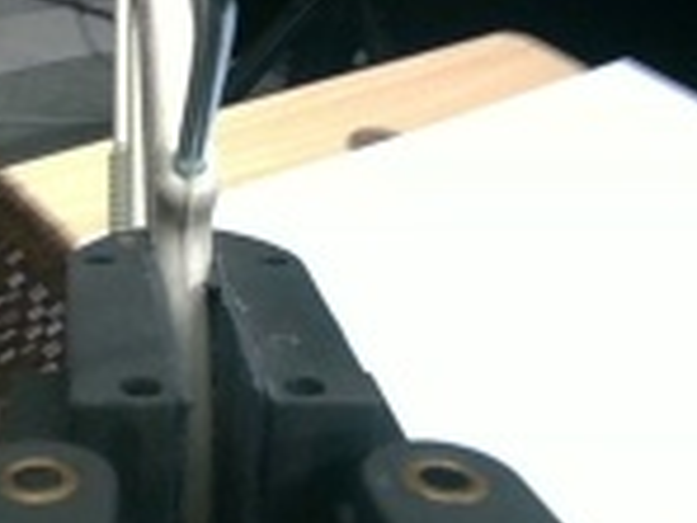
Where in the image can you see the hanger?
[186, 209]

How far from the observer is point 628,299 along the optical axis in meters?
0.601

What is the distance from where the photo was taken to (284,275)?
105mm

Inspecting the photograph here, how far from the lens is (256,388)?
0.268 feet

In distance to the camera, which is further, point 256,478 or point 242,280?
point 242,280

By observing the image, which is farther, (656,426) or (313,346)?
(656,426)

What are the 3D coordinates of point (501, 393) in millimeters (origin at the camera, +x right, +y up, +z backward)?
(67, -62, -510)

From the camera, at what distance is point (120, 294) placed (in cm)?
9.6

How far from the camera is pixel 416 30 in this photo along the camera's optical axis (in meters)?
1.640

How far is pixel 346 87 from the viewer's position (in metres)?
0.756

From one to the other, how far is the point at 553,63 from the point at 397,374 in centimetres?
43.8

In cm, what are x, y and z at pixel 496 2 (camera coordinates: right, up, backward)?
(19.8, 36.5, -151.9)

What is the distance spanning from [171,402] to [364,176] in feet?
1.822

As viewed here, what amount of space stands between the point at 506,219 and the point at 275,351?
55.4cm

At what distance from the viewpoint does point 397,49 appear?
5.537 feet

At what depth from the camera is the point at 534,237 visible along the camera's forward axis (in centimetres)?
62.4

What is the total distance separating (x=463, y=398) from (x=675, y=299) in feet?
0.558
